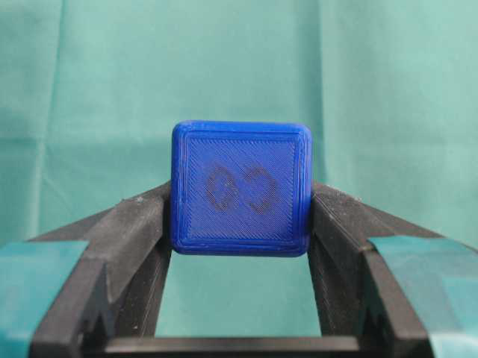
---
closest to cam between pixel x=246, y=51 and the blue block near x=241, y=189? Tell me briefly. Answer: Looks like the blue block near x=241, y=189.
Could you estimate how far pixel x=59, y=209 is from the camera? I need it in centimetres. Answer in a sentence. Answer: I'd estimate 39.5 centimeters.
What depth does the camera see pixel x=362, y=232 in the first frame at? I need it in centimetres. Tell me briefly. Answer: Somewhere near 11.1 centimeters.
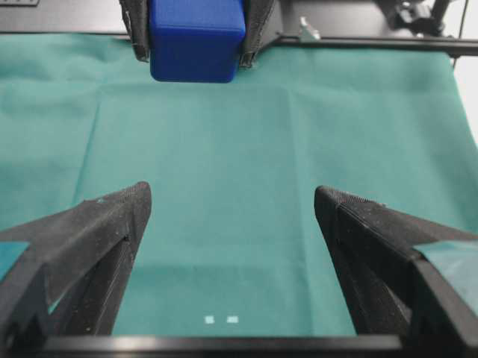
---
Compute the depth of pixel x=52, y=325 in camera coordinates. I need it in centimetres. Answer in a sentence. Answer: Its depth is about 9.1 centimeters.
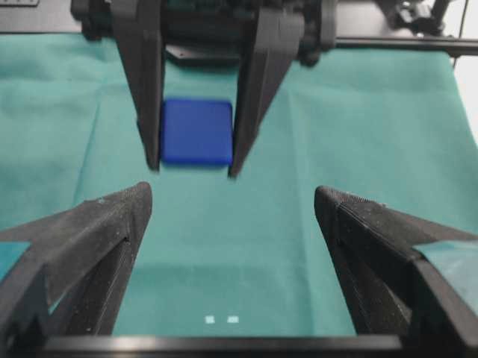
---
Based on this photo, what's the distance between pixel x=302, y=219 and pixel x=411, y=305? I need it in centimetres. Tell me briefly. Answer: Looks like 39.0 centimeters.
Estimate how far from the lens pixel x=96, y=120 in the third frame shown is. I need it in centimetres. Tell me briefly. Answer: Maybe 56.5 centimeters.
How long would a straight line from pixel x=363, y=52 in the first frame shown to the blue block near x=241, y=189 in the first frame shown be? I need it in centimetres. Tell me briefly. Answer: About 33.0 centimeters, straight-line.
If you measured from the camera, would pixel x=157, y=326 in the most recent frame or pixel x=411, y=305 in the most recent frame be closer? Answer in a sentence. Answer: Pixel x=411, y=305 in the most recent frame is nearer the lens.
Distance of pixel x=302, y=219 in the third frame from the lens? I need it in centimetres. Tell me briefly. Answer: Approximately 48.6 centimeters.
